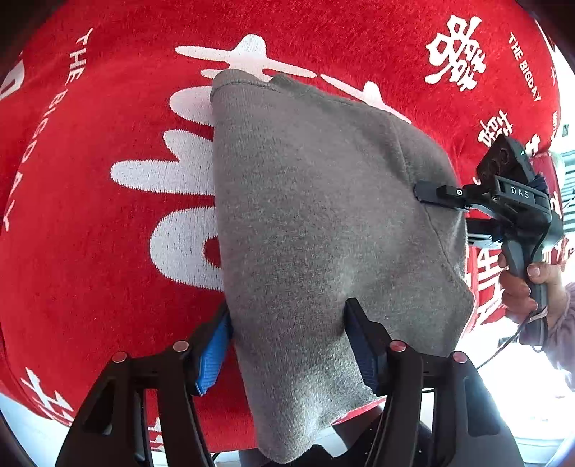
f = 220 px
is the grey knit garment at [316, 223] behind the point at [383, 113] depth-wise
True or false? False
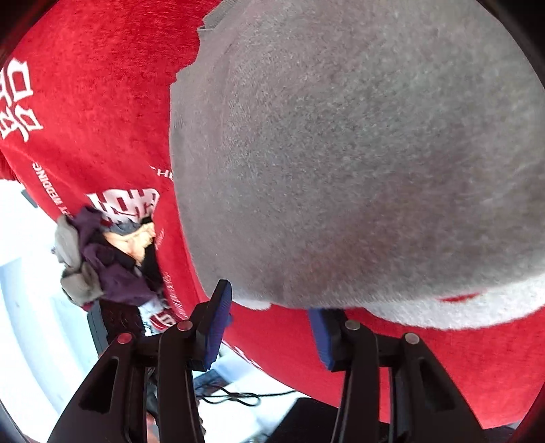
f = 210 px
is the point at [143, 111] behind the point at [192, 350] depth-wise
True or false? True
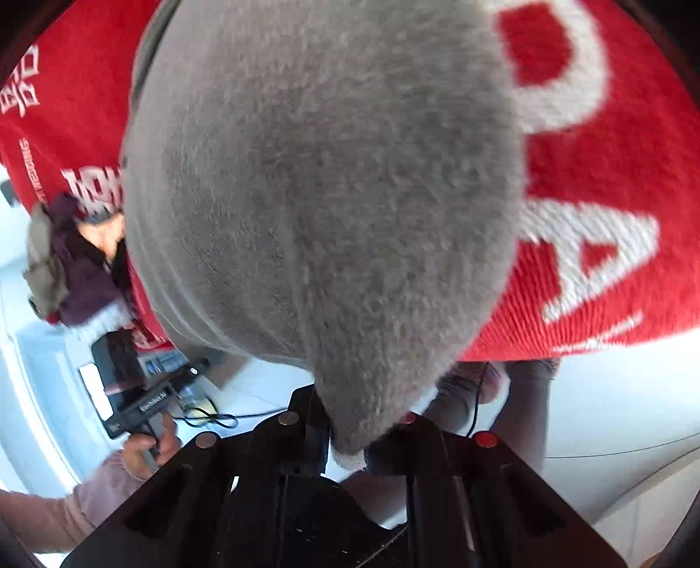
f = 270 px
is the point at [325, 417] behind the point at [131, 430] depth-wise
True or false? False
